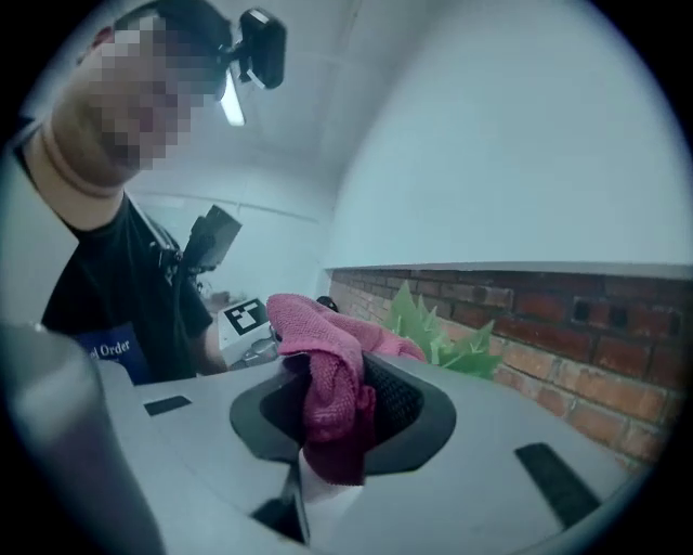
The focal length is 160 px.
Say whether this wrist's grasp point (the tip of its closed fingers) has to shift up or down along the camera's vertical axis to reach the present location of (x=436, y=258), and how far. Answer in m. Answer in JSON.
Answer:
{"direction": "up", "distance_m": 0.093}

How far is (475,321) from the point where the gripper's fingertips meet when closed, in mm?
451

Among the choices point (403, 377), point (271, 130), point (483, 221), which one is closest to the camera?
point (403, 377)

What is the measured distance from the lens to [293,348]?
3.26 inches

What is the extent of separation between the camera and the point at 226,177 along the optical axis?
2119mm

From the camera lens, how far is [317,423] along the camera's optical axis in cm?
7.2

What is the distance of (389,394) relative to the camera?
7.5 centimetres

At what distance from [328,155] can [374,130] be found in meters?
1.348

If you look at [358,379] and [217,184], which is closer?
[358,379]

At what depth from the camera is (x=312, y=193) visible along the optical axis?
245.0 centimetres

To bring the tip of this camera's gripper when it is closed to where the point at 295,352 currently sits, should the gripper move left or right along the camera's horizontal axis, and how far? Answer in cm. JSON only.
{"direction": "left", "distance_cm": 2.1}

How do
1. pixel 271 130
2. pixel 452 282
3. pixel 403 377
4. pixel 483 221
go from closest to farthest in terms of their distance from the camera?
1. pixel 403 377
2. pixel 483 221
3. pixel 452 282
4. pixel 271 130

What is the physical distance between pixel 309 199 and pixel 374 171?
1726 millimetres

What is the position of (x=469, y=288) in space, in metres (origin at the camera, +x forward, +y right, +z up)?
(0.405, 0.362, -0.042)

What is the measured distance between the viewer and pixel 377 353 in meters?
0.096

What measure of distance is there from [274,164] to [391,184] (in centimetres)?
251.3

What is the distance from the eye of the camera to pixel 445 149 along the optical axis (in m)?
0.372

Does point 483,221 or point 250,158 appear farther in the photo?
point 250,158

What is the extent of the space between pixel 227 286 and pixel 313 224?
1667 millimetres

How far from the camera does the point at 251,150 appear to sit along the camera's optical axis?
2.168 metres

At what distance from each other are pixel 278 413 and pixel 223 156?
11.672ft

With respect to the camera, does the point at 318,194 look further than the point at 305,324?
Yes

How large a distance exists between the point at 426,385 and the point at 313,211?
105.71 inches

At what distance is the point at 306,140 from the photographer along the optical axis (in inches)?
77.69

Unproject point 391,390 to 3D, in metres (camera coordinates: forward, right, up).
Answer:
(0.074, 0.025, -0.062)

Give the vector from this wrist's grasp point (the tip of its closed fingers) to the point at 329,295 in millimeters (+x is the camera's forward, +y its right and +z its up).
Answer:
(2202, -206, -247)

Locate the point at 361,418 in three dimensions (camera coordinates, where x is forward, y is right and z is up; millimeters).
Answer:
(81, 10, -89)
